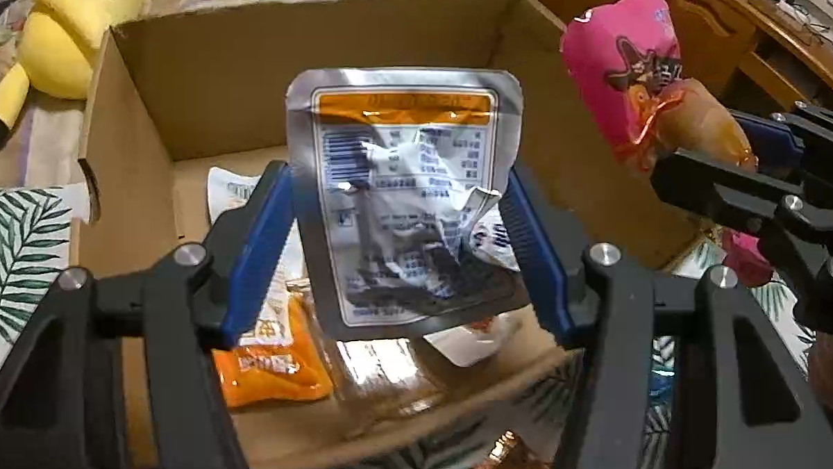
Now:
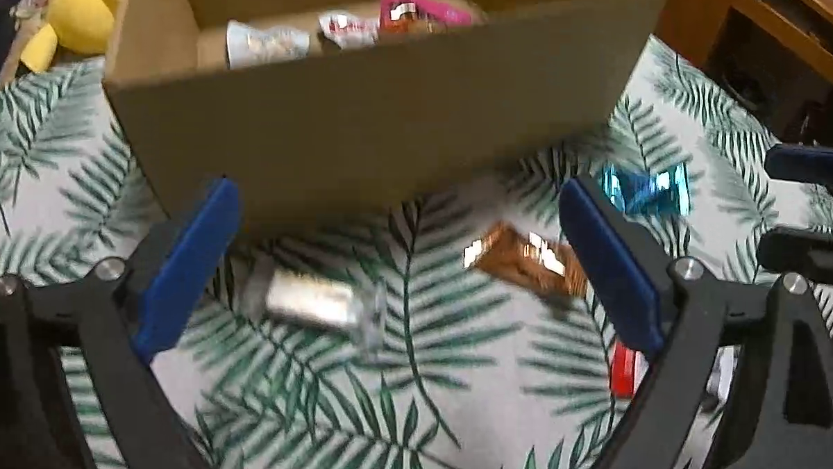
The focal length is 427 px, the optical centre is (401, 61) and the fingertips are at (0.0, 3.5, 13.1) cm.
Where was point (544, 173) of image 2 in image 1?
[559, 379]
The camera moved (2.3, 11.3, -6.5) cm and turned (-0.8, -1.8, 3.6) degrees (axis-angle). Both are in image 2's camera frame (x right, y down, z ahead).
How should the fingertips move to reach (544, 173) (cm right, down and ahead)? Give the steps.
Same point in image 1: (559, 379)
Lens distortion: too large to triangulate
Estimated depth ≈ 26.7 cm
Right of the camera ≈ 9.6 cm
Down from the camera ≈ 7.5 cm
Offset = (right, down, depth) − fingertips = (9.6, 7.5, 26.7) − (0.0, 3.5, 13.1) = (9.6, 4.0, 13.6) cm
Is that point where the fingertips would close? no
